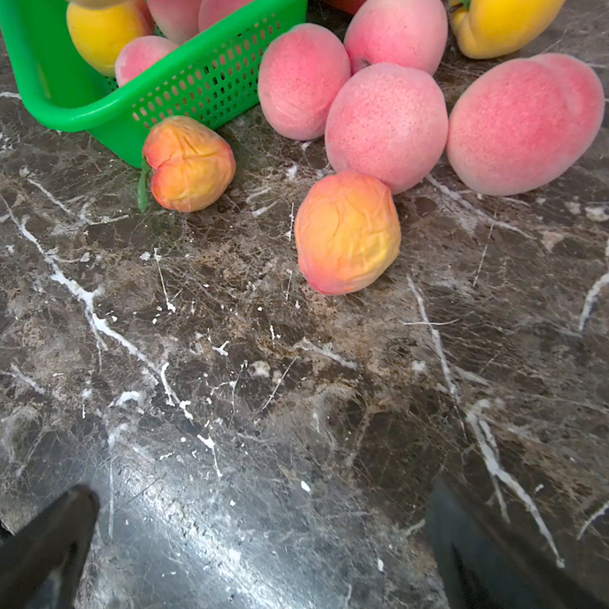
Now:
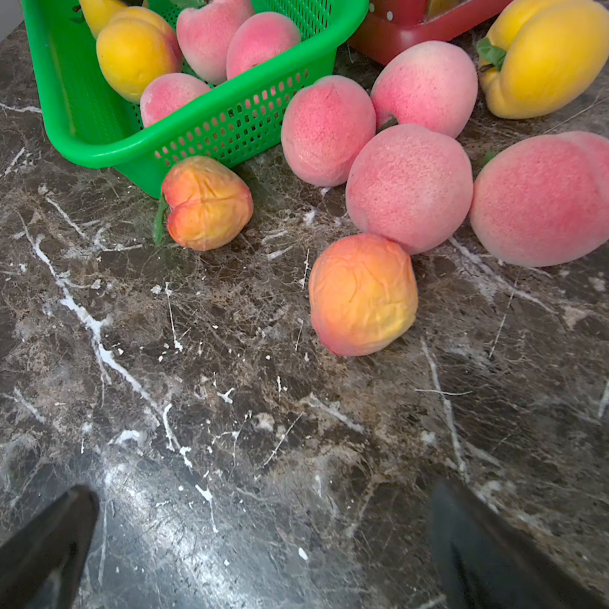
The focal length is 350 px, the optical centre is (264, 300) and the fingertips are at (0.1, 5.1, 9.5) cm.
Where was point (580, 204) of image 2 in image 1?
[549, 120]
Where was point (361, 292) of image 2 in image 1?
[344, 225]
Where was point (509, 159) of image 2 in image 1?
[480, 87]
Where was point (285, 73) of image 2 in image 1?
[257, 24]
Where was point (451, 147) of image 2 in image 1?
[423, 79]
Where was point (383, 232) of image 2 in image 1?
[364, 170]
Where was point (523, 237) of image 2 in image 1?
[498, 161]
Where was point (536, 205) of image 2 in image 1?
[508, 127]
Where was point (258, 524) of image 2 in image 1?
[261, 463]
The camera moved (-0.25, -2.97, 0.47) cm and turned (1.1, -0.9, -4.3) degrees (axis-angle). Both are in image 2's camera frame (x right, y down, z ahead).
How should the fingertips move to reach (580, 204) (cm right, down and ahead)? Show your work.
Same point in image 1: (549, 120)
Lens distortion: small, but non-square pixels can throw off triangulation
Estimated depth: about 19.2 cm
Right of the camera: about 17.4 cm
Down from the camera: about -5.0 cm
From the fingertips = (right, down, depth) - fingertips = (17.4, -5.0, 19.2) - (0.1, 5.1, 9.5) = (17.3, -10.1, 9.7) cm
Between the fingers? no
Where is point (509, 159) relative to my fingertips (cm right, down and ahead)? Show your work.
Same point in image 1: (480, 87)
Lens distortion: small, but non-square pixels can throw off triangulation
Estimated depth: about 21.3 cm
Right of the camera: about 15.0 cm
Down from the camera: about -8.0 cm
From the fingertips = (right, down, depth) - fingertips = (15.0, -8.0, 21.3) - (0.1, 5.1, 9.5) = (14.9, -13.1, 11.8) cm
Between the fingers? no
